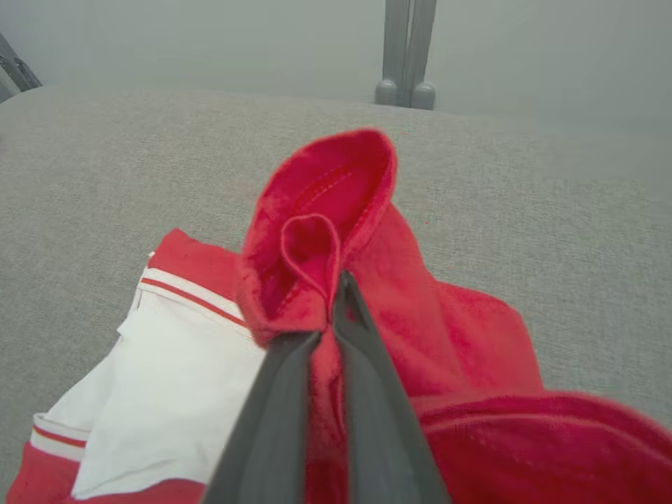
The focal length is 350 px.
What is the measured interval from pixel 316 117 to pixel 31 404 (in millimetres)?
337

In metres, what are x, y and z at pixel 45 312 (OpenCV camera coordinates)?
(-0.216, 0.045, 0.240)

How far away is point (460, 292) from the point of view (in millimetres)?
229

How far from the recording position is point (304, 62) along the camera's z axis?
638mm

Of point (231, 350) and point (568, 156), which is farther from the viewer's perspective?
point (568, 156)

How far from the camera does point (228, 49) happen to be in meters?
0.654

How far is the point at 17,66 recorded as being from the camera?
818 mm

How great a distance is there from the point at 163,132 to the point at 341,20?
38.1cm

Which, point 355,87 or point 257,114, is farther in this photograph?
point 355,87

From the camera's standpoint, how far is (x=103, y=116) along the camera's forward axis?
1.259ft

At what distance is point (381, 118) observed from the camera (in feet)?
1.181

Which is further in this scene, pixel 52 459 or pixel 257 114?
pixel 257 114

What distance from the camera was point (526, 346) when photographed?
0.689 ft

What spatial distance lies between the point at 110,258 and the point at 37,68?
96.7 cm

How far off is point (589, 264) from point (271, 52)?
62.2cm

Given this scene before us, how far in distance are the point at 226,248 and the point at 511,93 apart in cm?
56.2

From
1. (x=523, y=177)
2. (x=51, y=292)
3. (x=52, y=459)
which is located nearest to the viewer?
(x=52, y=459)

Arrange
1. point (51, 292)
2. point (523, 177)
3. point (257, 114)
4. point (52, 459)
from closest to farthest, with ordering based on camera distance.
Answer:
point (52, 459), point (51, 292), point (523, 177), point (257, 114)

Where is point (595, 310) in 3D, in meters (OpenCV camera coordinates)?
(0.165, 0.037, 0.228)

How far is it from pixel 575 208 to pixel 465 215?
86mm

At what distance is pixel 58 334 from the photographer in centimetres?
23.1

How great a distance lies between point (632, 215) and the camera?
0.895ft

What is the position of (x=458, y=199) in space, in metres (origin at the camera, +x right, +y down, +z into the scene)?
(0.097, -0.042, 0.283)
